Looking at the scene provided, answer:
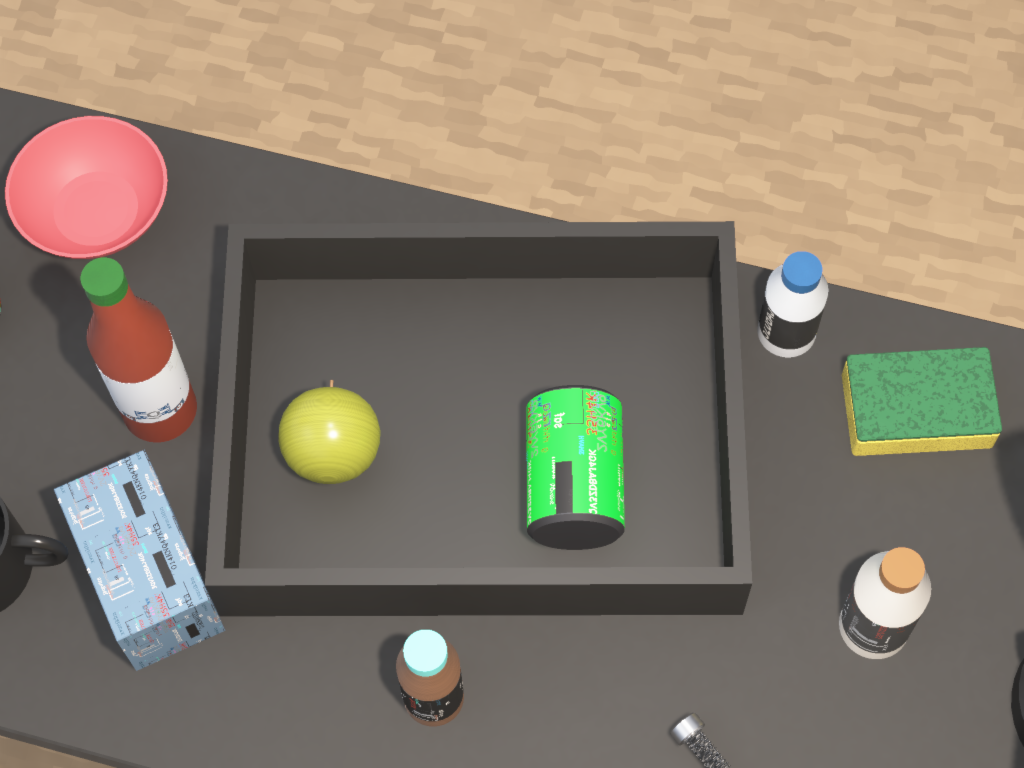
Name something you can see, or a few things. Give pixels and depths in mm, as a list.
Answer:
- can (575, 468): 1509 mm
- box (139, 560): 1483 mm

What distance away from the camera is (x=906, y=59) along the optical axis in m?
2.471

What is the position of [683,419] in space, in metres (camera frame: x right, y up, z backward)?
(0.136, -0.028, -1.604)

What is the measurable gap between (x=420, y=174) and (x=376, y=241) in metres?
0.827

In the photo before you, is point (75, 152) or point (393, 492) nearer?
point (393, 492)

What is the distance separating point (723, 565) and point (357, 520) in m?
0.286

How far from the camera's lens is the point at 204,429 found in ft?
5.282

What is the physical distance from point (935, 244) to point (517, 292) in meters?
0.872

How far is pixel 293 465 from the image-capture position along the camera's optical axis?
5.063 ft

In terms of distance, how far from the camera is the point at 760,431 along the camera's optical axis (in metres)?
1.603

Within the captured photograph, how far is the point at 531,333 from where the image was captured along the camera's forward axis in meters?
1.637

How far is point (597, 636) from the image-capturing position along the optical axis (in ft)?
5.039

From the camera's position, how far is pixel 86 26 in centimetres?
250.7

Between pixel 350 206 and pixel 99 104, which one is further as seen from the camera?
pixel 99 104

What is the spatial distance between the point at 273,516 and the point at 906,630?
0.491 metres

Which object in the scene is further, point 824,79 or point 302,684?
point 824,79

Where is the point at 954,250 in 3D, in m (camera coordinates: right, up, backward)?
(0.518, 0.156, -2.363)

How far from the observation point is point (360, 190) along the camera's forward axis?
169.7 cm
